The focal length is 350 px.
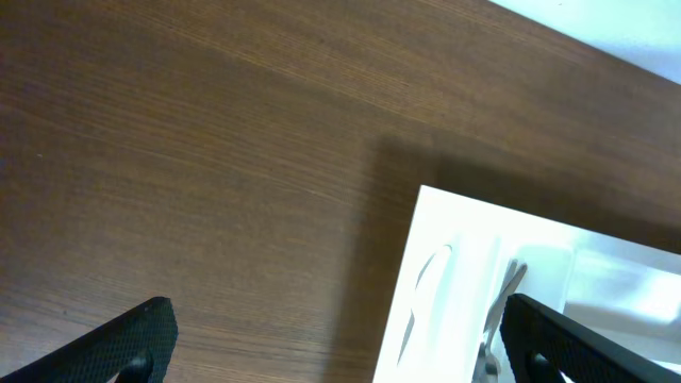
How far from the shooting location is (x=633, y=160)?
414 mm

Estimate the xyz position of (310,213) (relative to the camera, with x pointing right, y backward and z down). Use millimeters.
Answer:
(-31, -335, 20)

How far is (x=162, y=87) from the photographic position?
0.305 meters

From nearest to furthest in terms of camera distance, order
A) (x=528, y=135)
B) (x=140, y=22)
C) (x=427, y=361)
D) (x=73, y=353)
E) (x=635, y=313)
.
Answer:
(x=73, y=353)
(x=140, y=22)
(x=427, y=361)
(x=528, y=135)
(x=635, y=313)

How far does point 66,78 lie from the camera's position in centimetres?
29.0

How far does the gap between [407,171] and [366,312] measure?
14.8 centimetres

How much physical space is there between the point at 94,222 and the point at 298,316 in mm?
200

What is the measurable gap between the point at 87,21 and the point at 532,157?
0.453m

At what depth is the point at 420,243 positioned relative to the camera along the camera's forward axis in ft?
1.105

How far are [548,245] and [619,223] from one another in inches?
5.95

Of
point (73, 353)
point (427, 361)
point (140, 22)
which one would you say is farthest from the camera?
point (427, 361)

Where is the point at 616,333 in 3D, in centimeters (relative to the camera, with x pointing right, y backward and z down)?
(32.6, -40.6, 16.8)

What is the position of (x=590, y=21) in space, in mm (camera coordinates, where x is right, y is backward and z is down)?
(268, -370, -185)

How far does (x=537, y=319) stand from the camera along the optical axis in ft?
0.261

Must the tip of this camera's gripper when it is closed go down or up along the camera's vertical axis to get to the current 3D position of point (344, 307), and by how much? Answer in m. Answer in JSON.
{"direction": "down", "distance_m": 0.081}

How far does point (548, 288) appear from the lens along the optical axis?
354 mm

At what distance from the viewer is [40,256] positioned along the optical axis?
0.946 ft

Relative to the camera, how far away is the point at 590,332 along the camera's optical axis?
0.230 feet

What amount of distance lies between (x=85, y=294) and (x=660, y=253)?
22.11 inches

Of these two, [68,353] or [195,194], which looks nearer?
[68,353]

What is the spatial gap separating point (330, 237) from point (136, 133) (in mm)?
198

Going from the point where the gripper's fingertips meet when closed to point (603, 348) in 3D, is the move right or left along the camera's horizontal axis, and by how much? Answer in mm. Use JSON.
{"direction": "right", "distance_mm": 50}

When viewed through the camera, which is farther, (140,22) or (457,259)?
(457,259)

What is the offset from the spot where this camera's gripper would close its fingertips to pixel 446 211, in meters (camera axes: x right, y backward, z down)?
(0.094, -0.216, -0.017)

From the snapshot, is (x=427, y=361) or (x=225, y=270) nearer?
(x=225, y=270)

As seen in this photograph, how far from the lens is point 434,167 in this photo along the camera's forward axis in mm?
360

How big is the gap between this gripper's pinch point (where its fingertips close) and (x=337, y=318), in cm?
26.3
